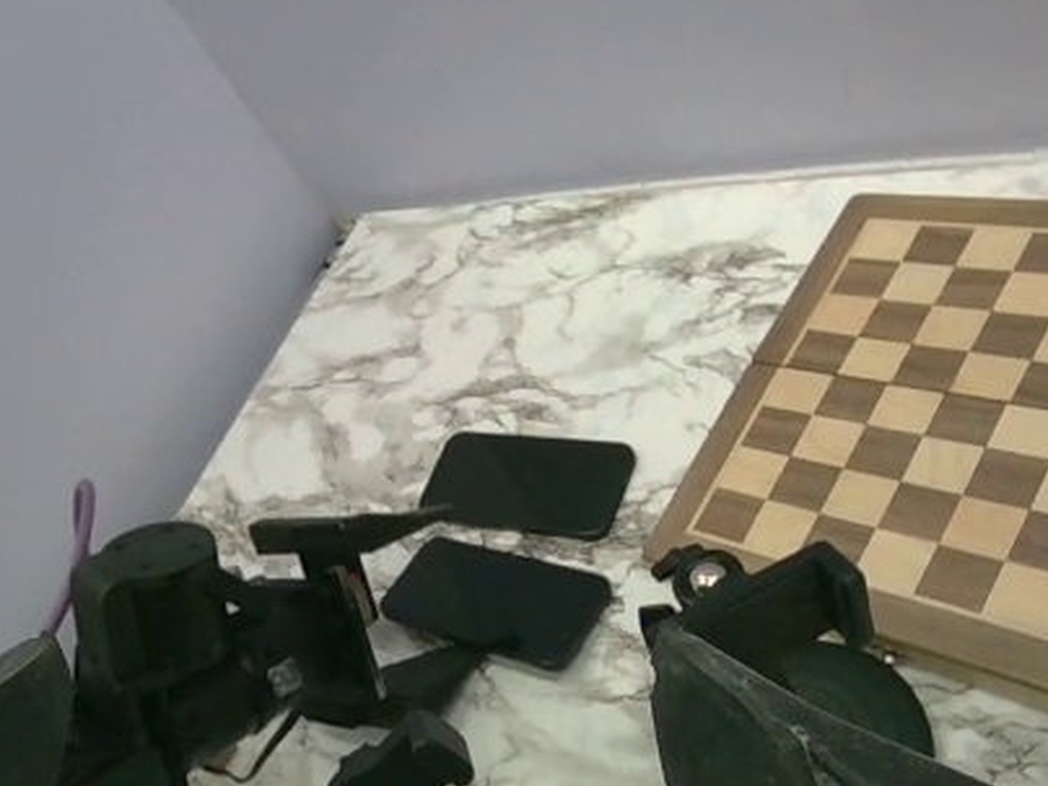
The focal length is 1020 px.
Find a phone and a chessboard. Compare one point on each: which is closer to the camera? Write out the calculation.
Phone: pixel (522, 608), depth: about 63.1 cm
Chessboard: pixel (976, 405), depth: about 52.7 cm
Depths: 52.7 < 63.1
Answer: chessboard
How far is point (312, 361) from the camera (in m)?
0.900
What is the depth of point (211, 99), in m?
0.910
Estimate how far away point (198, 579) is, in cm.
48.3
